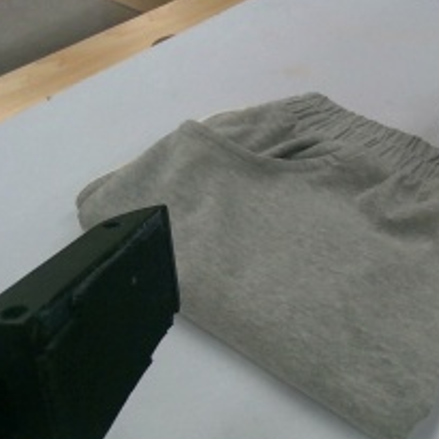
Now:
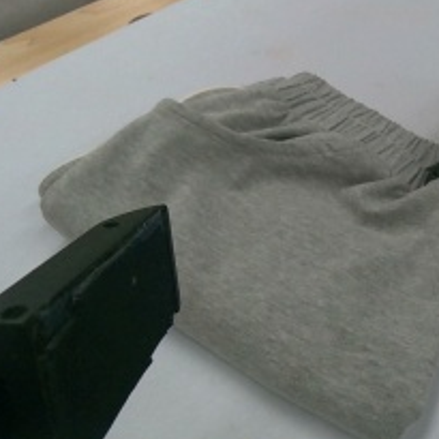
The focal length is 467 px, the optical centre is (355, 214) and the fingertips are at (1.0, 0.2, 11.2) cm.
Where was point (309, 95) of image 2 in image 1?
[313, 109]
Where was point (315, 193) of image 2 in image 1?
[330, 203]
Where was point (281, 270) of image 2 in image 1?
[301, 275]
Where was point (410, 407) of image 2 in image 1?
[419, 405]
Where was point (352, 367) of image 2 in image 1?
[367, 365]
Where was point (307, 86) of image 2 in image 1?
[311, 101]
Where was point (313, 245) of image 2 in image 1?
[330, 252]
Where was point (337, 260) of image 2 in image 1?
[352, 266]
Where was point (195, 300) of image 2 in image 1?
[223, 302]
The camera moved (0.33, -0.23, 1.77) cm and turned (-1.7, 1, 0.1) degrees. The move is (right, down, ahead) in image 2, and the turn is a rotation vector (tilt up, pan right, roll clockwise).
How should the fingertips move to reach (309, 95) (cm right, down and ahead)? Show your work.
In image 1: (313, 109)
Lens distortion: small
Without the rotation = (313, 109) rotated by (1.7, -1, -0.1) degrees = (304, 94)
Parallax in x = 304 - 309 = -5 px, too small to triangulate
Depth by eye ≈ 30.2 cm
Right of the camera = (x - centre x) · depth / focal length = (309 - 355) · 30.2 / 467 = -3.0 cm
Down from the camera = (y - centre y) · depth / focal length = (95 - 214) · 30.2 / 467 = -7.7 cm
Offset = (right, down, depth) - fingertips = (-3.0, -7.7, 30.2) - (1.0, 0.2, 11.2) = (-4.0, -7.9, 19.0) cm
If I closed now, would that point be between the fingertips? no
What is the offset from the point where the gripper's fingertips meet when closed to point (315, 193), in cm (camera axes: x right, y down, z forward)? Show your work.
In image 1: (330, 203)
Lens distortion: small
Without the rotation = (330, 203) rotated by (1.7, -1, -0.1) degrees = (322, 189)
Parallax in x = 322 - 315 = 7 px, too small to triangulate
Depth by eye ≈ 25.8 cm
Right of the camera = (x - centre x) · depth / focal length = (315 - 355) · 25.8 / 467 = -2.2 cm
Down from the camera = (y - centre y) · depth / focal length = (193 - 214) · 25.8 / 467 = -1.2 cm
Offset = (right, down, depth) - fingertips = (-2.2, -1.2, 25.8) - (1.0, 0.2, 11.2) = (-3.2, -1.4, 14.6) cm
If I closed now, would that point be between the fingertips? no
